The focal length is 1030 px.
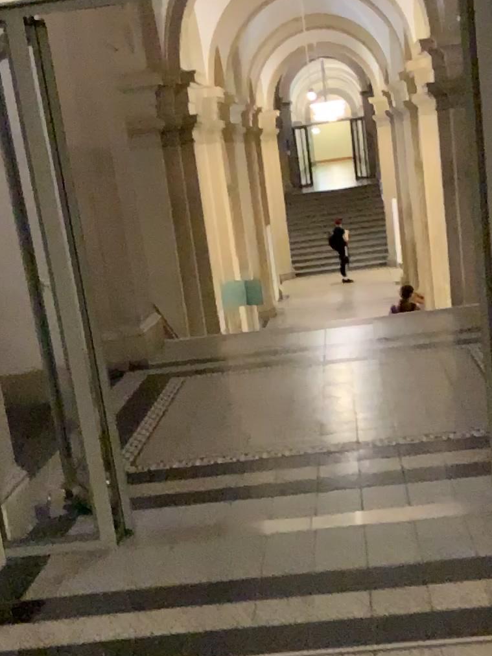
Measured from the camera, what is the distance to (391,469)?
481 cm

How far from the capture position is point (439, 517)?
4.15 m

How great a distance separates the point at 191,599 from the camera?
3701 millimetres

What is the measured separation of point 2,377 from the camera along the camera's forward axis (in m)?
4.67

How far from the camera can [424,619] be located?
10.8 ft

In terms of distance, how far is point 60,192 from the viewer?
4108mm

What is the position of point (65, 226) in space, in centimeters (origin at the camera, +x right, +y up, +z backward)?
(-71, 40, -413)

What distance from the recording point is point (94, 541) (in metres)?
4.40

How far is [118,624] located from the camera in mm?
3577

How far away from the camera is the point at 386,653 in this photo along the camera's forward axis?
311 cm
